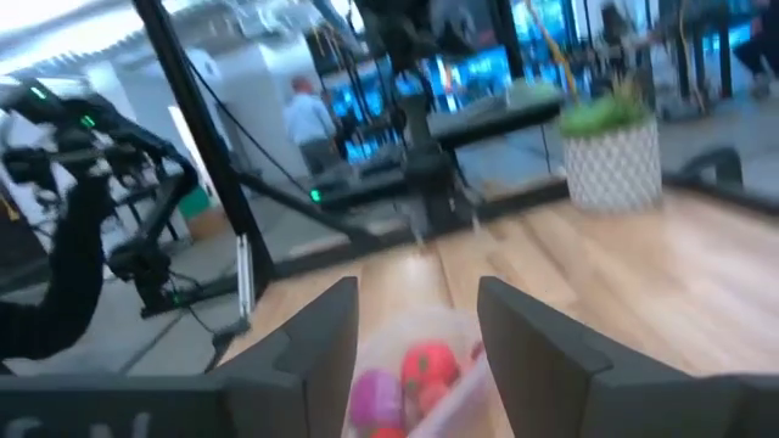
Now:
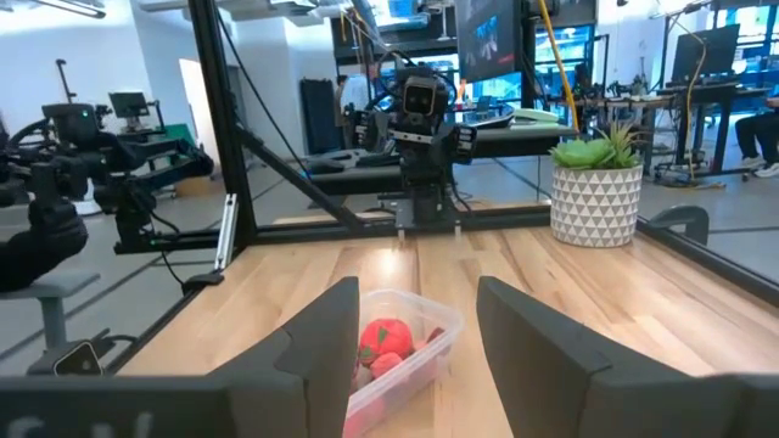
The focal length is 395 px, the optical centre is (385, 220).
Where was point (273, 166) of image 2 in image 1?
[274, 197]
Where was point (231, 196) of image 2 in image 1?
[242, 238]
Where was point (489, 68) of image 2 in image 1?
[472, 48]
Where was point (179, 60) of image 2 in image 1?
[168, 108]
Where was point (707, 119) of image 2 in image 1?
[705, 46]
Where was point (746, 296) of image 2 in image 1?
out of view
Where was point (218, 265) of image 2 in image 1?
[243, 312]
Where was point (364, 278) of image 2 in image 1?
[391, 294]
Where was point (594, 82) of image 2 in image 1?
[579, 35]
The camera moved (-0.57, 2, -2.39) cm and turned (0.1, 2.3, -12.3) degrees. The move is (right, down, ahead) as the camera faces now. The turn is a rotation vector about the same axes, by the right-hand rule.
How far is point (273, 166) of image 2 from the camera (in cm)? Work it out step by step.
Match in image 1: (274, 197)
Lens distortion: small
With the camera's turn undone = (274, 197) rotated by (-0.1, -2.3, 12.3) degrees = (264, 172)
Disparity in x = 264 - 273 = -9 px, too small to triangulate
Depth: about 74.3 cm
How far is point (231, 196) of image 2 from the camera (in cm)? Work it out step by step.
Match in image 1: (242, 238)
Lens distortion: small
With the camera's turn undone = (242, 238) rotated by (-0.1, -2.3, 12.3) degrees = (223, 206)
Disparity in y = 206 - 196 = 10 px
Pixels from centre = 206 - 220 = -14 px
Depth = (focal length * move down - pixels from centre * move ahead) / disparity = (395 * 2 - (-14) * (-2.39)) / 10 = (790 - 33.46) / 10 = 756.54 / 10 = 75.7 cm
